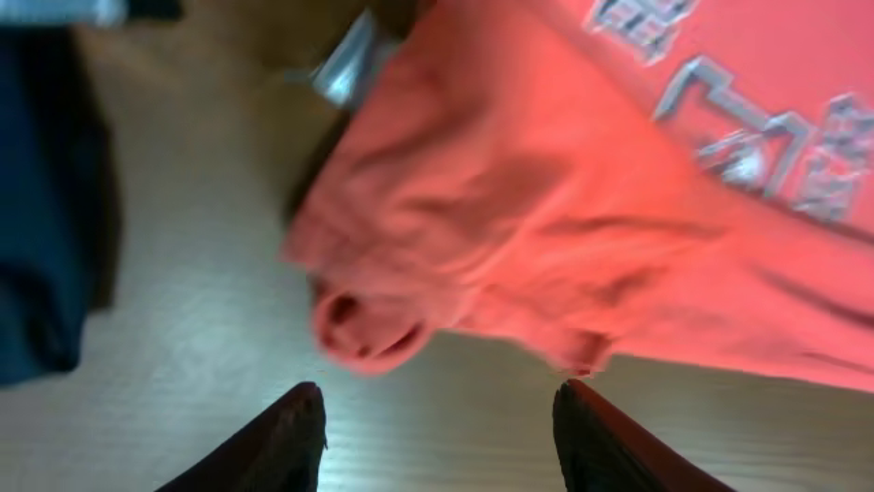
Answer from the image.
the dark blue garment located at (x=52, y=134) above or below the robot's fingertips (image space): Above.
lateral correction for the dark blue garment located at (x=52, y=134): Left.
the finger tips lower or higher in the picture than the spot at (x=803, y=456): Higher.
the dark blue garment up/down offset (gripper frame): 4.5 centimeters up.
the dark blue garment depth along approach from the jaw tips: 6.2 centimeters.
